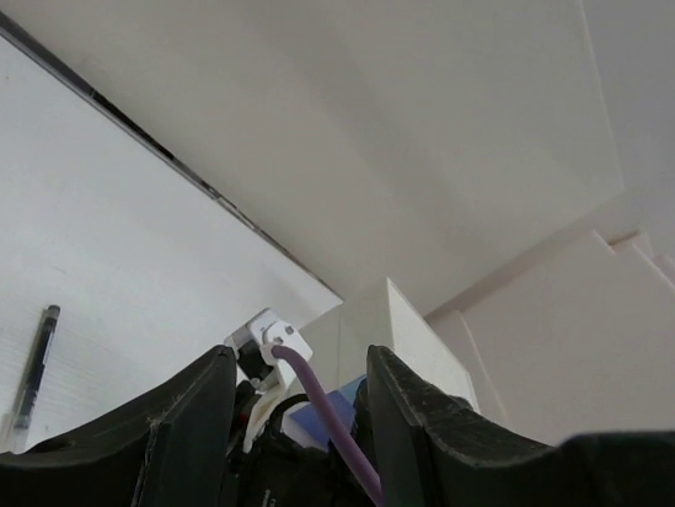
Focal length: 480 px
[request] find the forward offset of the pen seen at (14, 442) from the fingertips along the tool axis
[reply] It's 45 mm.
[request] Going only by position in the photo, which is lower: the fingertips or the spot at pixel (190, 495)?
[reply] In the photo, the spot at pixel (190, 495) appears lower than the fingertips.
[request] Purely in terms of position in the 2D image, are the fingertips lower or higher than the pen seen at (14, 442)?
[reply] The fingertips are higher in the 2D image.
